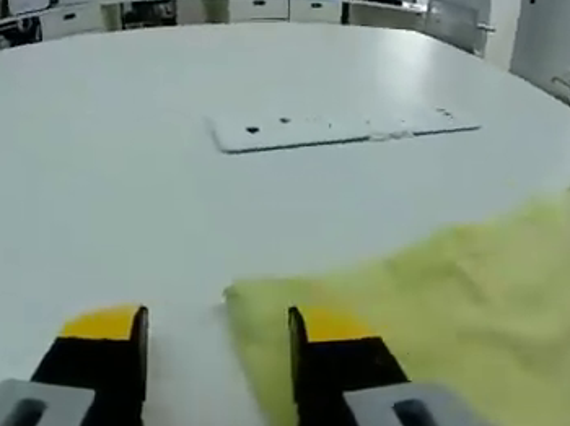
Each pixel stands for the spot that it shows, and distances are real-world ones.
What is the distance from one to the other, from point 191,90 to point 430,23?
103.75 inches

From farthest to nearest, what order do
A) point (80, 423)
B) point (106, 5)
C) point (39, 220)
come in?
point (106, 5)
point (39, 220)
point (80, 423)

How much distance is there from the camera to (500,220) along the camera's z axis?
0.218 metres

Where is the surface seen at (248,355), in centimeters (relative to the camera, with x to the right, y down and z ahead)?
(-1.3, 5.9, 13.3)

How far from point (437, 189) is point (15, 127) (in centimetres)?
40.6

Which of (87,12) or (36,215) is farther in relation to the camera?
(87,12)

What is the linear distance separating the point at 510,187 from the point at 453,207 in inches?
3.48

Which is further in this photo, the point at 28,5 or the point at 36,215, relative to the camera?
the point at 28,5

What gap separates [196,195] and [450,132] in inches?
10.96

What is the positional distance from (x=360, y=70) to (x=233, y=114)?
0.249 m

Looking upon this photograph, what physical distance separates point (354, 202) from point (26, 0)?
2158 mm

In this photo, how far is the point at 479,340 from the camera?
0.447 feet

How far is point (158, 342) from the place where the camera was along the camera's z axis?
133 millimetres

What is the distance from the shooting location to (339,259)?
186 millimetres

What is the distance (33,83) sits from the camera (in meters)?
0.373

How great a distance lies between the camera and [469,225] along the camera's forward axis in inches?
7.94

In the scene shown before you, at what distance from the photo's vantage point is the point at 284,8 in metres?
1.922

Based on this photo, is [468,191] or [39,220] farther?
[468,191]

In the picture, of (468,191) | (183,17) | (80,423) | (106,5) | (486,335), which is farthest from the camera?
(183,17)

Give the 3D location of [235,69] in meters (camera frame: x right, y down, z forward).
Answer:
(-0.063, -0.193, 0.429)

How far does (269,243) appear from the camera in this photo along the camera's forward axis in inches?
7.52

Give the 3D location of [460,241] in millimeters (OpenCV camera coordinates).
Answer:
(107, 20, 190)

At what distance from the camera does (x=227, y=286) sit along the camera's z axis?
162 millimetres
